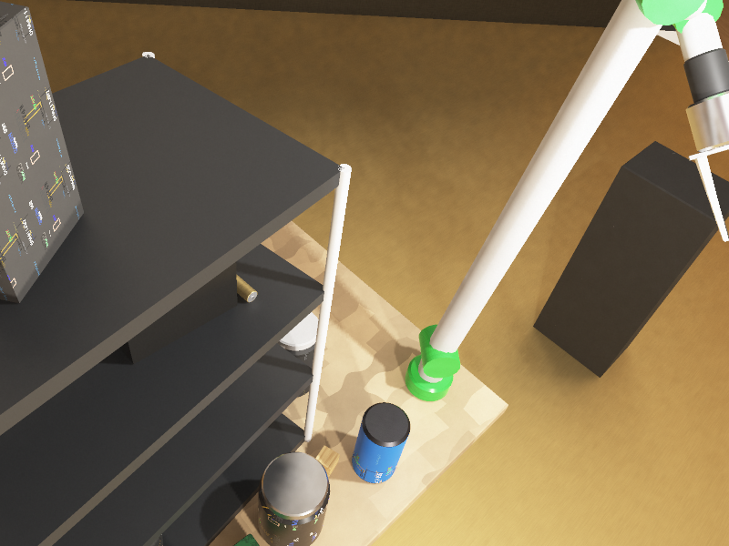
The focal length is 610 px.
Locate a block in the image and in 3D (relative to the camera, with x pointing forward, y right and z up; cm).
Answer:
(328,459), at (87.4, -5.1, -26.6)

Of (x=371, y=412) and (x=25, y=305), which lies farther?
(x=371, y=412)

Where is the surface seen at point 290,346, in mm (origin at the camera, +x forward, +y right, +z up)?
(859, -104, -103)

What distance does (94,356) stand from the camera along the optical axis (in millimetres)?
393

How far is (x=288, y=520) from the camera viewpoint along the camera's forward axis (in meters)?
0.730

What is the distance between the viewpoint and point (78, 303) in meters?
0.410

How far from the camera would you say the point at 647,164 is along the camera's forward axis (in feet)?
5.971

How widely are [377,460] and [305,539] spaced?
13.5 cm

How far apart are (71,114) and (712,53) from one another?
741 millimetres

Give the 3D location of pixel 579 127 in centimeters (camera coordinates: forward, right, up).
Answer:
(62.8, 22.0, 14.9)

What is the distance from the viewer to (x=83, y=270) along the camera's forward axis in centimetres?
42.9

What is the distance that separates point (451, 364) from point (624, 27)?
52.4cm

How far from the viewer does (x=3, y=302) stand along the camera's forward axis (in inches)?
15.84

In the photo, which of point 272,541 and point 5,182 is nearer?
point 5,182

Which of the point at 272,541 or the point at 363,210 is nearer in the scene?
the point at 272,541

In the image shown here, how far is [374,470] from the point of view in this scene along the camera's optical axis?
2.797ft

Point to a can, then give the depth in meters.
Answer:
(380, 442), 0.799 meters

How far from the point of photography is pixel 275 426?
90.7cm

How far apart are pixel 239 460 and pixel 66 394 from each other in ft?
1.211

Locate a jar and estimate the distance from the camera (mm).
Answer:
(292,500), 731 mm
